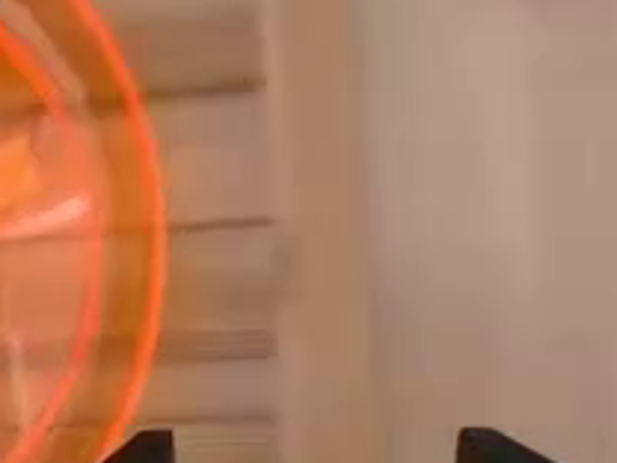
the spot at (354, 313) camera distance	170 millimeters
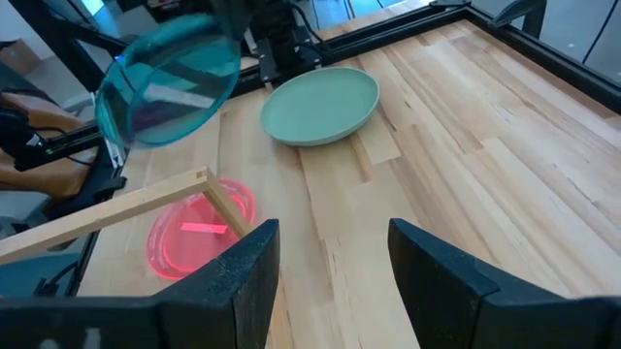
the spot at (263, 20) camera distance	570 millimeters
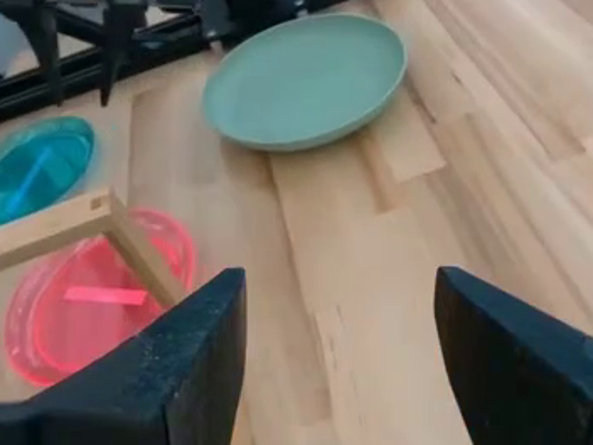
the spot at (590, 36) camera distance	481 millimeters
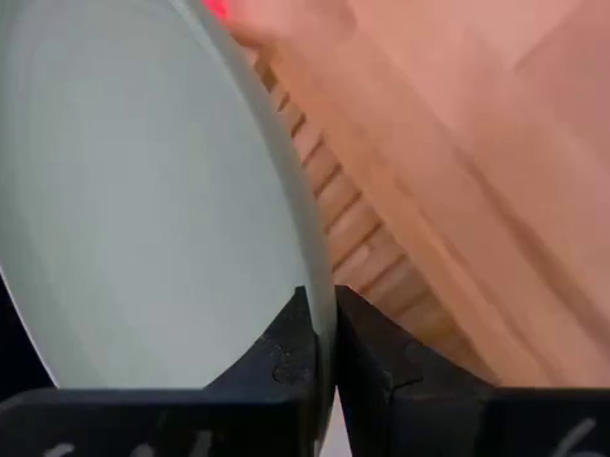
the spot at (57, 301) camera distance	204 millimeters
